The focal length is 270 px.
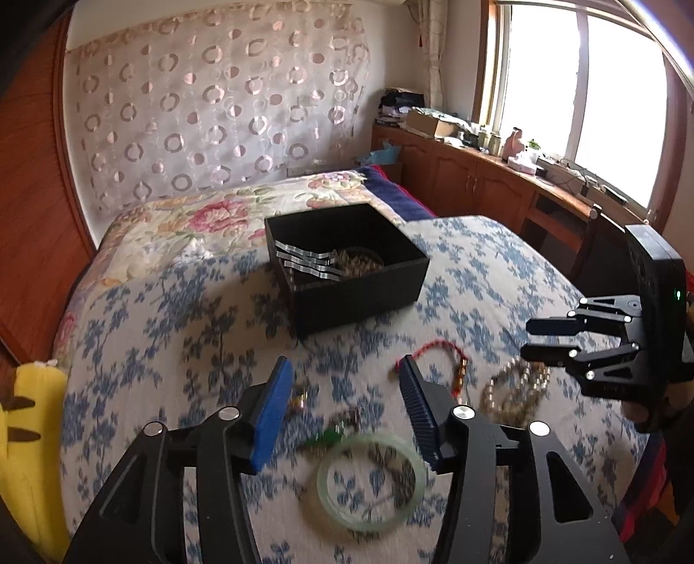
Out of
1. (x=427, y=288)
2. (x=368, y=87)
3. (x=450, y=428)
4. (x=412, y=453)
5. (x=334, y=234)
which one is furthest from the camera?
(x=368, y=87)

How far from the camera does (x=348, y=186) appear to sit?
1274mm

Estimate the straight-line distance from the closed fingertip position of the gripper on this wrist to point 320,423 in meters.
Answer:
0.075

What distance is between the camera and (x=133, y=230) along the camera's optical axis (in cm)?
85.5

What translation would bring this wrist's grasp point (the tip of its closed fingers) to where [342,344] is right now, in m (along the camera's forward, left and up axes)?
(0.099, 0.003, -0.008)

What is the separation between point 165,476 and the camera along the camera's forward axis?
46mm

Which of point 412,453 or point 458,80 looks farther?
point 458,80

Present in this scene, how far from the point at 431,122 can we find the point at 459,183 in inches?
19.54

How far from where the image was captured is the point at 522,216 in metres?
1.112

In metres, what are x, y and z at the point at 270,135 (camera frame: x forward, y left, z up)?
(1.696, 0.574, 1.204)

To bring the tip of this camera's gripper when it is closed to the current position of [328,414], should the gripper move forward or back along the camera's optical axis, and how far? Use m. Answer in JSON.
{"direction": "forward", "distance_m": 0.051}

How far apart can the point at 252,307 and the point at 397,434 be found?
0.581 ft

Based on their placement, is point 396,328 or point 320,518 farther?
point 396,328

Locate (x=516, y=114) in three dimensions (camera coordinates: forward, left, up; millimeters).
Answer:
(1269, -1200, 1278)

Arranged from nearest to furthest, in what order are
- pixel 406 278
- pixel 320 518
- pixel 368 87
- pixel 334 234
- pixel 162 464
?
1. pixel 162 464
2. pixel 320 518
3. pixel 406 278
4. pixel 334 234
5. pixel 368 87

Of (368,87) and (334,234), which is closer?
(334,234)

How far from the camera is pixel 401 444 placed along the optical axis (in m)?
0.165

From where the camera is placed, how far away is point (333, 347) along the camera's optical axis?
226 mm

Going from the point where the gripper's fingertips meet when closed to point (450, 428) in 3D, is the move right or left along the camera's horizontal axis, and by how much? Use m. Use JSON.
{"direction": "right", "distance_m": 0.032}

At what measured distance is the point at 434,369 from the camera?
0.700ft

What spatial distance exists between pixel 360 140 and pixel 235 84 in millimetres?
1137

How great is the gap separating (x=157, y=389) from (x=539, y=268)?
0.509 metres

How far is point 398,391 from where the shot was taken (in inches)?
7.79

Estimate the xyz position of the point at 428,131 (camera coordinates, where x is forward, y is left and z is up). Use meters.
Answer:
(1.504, -0.555, 1.113)

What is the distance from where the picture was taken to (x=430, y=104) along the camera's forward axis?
1.638 metres

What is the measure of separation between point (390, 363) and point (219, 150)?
2.016 m

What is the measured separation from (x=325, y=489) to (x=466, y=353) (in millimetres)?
168
